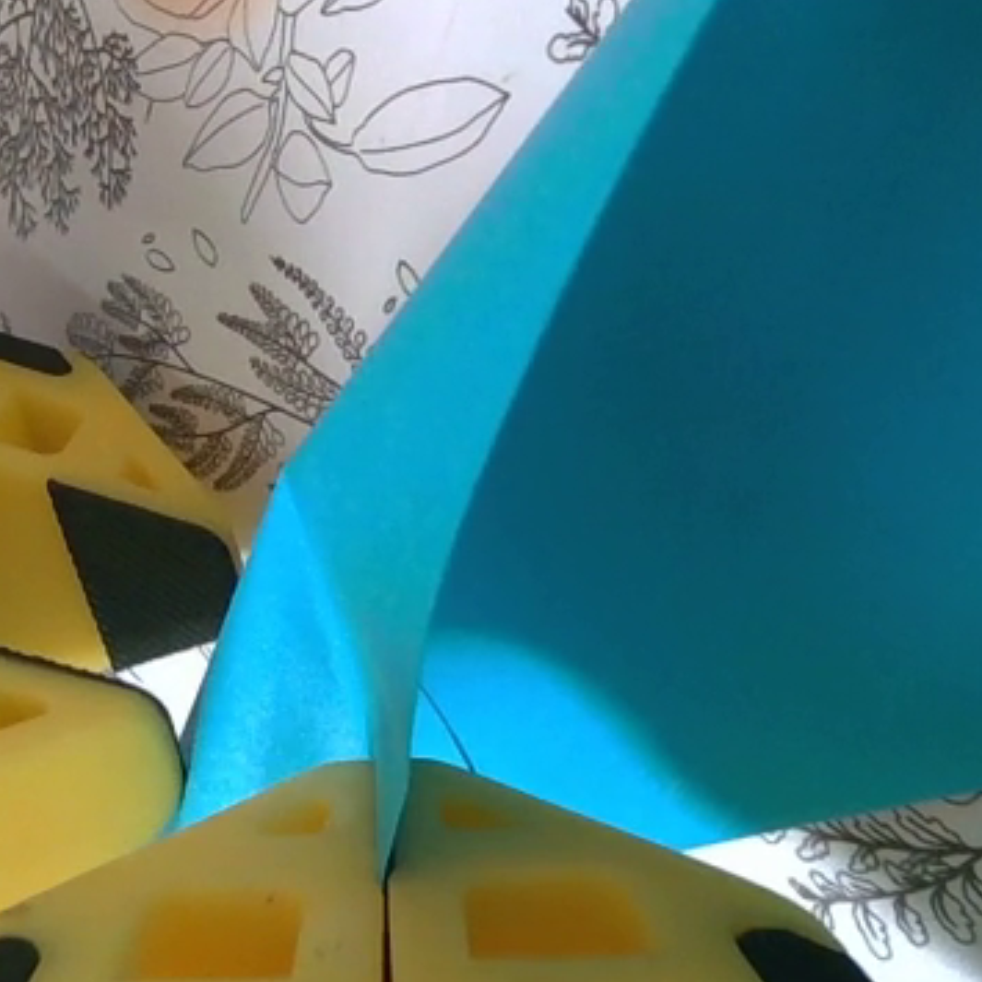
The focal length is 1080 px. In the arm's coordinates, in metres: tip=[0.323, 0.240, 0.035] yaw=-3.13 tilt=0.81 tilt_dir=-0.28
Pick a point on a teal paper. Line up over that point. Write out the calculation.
Teal paper: pixel (784, 477)
Going straight down, the gripper lands at: (502, 739)
Offset right in the image ≈ 0.025 m
Offset up in the image ≈ 0.031 m
Image right, in the arm's axes = (cos(yaw), sin(yaw)) = (cos(-3.13), sin(-3.13)) = (-1.000, -0.012)
Image up, in the arm's axes = (-sin(yaw), cos(yaw)) = (0.012, -1.000)
Move = offset right × image right + offset up × image up = 0.025 × (-1.000, -0.012) + 0.031 × (0.012, -1.000) = (-0.025, -0.031) m
Goal = tip + move = (0.323, 0.240) + (-0.025, -0.031) = (0.298, 0.209) m
Length of the move = √((-0.025)² + (-0.031)²) = 0.040 m
Lined up before moving (within 0.02 m)? 0.040 ≥ 0.02, so no
